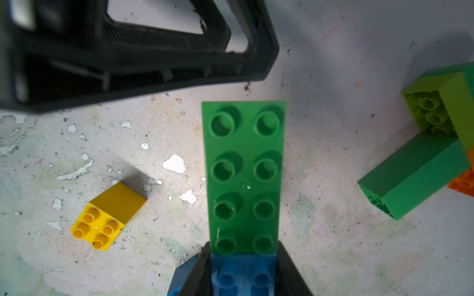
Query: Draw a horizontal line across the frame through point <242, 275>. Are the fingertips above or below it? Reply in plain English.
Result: In the frame, the fingertips are above point <242, 275>.
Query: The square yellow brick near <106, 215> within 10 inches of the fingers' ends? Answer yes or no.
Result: yes
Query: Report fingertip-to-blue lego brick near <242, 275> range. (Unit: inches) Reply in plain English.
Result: Approximately 0.7 inches.
